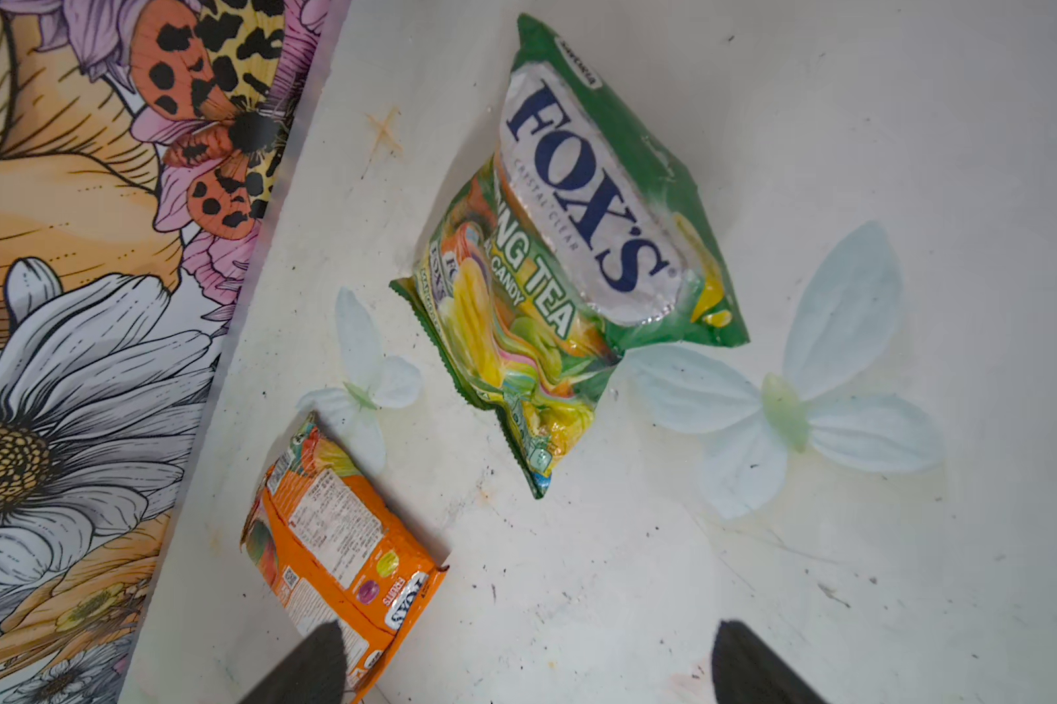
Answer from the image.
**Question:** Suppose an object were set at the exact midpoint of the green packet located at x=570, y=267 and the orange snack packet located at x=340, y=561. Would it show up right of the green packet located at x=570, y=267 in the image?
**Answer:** no

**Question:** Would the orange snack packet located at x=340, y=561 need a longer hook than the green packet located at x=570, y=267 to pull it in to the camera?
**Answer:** yes

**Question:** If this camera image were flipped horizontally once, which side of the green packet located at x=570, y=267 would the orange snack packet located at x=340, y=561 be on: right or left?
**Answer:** right

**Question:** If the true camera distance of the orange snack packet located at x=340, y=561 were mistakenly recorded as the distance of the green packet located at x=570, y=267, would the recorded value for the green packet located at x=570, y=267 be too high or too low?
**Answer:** too high

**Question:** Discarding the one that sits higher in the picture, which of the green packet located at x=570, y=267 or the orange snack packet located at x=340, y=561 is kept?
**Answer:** the orange snack packet

